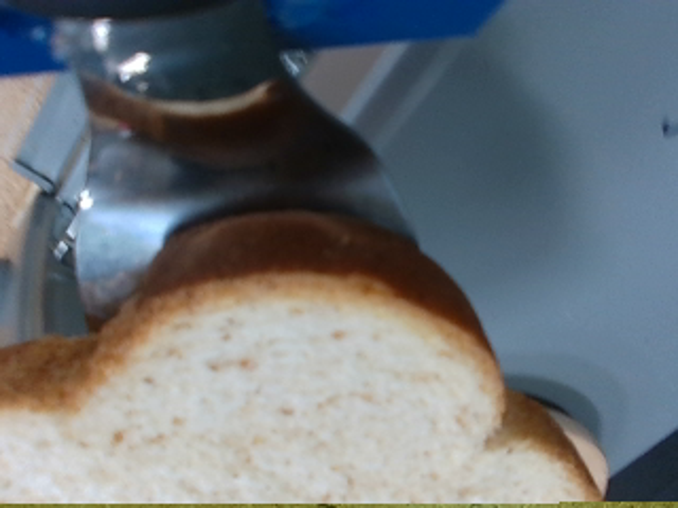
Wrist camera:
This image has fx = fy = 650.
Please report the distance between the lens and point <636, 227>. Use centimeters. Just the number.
18.1
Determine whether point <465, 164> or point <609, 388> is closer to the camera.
point <465, 164>
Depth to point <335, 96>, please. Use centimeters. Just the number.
14.5
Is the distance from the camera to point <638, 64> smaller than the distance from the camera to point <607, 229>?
yes
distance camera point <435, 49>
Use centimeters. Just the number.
14.2
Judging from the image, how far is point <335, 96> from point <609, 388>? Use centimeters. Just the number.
14.7
